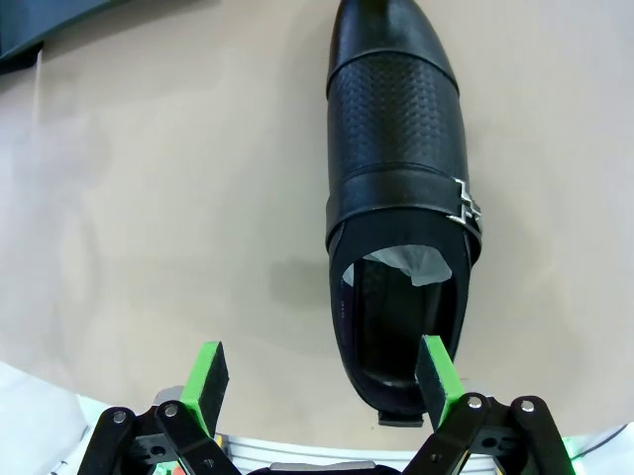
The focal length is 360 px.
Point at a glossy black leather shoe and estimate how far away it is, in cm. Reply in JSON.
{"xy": [399, 200], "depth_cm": 16.2}
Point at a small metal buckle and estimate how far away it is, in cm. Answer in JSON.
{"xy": [470, 212], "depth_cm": 16.7}
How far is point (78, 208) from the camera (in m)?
0.290
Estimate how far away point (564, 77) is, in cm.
20.2
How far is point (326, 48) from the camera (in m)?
0.228
